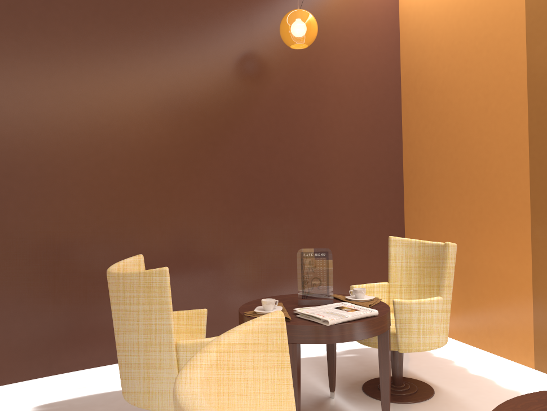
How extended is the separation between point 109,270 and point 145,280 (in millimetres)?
323

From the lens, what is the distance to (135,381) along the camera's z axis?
2.33 metres

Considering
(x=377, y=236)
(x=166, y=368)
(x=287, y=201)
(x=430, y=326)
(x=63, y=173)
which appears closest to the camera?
(x=166, y=368)

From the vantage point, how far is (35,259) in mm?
3528

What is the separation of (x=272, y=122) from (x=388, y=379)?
2.44 metres

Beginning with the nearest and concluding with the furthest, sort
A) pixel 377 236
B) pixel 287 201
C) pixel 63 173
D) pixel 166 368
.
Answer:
pixel 166 368, pixel 63 173, pixel 287 201, pixel 377 236

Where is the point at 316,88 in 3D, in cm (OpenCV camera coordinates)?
(39, -106, 455)

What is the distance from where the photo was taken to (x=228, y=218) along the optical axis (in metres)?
4.23

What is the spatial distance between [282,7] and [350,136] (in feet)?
4.27

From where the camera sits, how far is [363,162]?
4.72m

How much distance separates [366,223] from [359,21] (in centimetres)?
191

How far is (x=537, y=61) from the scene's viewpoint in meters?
3.34

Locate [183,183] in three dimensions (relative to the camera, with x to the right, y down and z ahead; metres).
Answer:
(-0.73, -0.18, 4.07)

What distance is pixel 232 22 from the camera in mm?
4253

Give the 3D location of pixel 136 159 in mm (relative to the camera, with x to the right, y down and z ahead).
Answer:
(-1064, -358, 3896)

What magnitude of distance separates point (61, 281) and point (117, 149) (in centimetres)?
105

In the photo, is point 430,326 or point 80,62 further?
point 80,62

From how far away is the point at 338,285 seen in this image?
4618mm

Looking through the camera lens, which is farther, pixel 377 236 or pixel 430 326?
pixel 377 236

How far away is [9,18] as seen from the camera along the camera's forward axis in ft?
11.3

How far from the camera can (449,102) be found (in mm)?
4190

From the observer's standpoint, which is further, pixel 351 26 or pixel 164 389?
pixel 351 26

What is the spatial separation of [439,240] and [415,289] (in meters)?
0.91
